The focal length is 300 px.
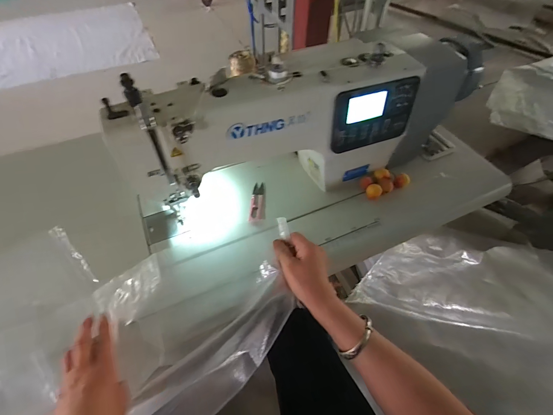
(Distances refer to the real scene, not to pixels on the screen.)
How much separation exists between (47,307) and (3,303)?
2.24 inches

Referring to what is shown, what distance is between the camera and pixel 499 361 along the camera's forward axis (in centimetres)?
63.8

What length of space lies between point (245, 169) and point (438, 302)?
0.59 meters

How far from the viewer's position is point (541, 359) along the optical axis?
0.68 m

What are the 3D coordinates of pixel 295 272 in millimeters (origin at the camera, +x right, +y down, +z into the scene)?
(26, 90, 411)

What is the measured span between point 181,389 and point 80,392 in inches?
5.16

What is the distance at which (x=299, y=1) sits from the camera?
3.301ft

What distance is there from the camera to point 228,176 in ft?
1.98

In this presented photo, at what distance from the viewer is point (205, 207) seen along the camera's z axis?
0.56 meters

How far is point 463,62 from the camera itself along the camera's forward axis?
0.48m

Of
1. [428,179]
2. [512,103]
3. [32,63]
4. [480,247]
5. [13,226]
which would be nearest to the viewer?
[13,226]

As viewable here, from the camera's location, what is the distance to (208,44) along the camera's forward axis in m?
2.46

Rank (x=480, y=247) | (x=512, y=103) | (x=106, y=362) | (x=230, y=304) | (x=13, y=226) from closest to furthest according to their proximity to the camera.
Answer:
(x=106, y=362)
(x=230, y=304)
(x=13, y=226)
(x=480, y=247)
(x=512, y=103)

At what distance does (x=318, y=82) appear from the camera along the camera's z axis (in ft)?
1.35

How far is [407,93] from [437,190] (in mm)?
278

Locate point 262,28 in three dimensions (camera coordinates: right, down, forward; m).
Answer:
(-0.086, -1.074, 1.776)

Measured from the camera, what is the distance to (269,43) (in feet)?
5.83

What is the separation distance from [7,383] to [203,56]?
2.48 meters

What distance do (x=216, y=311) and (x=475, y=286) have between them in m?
0.72

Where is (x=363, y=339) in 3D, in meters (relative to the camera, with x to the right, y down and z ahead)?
(0.109, 0.165, 0.370)

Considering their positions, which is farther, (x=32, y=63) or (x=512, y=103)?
(x=32, y=63)

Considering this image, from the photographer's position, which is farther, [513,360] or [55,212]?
[513,360]

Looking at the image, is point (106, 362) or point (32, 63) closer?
point (106, 362)
